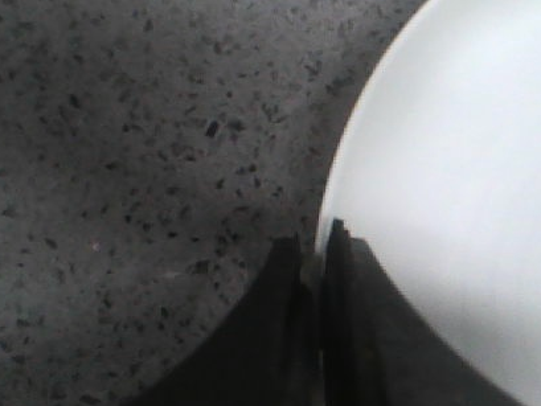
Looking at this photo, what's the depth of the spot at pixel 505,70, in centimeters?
15.6cm
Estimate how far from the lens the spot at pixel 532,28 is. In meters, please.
0.157m
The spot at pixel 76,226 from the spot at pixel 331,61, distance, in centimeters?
6.5cm
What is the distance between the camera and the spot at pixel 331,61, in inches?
5.8in
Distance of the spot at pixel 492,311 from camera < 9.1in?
yes
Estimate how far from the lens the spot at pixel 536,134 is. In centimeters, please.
15.8cm
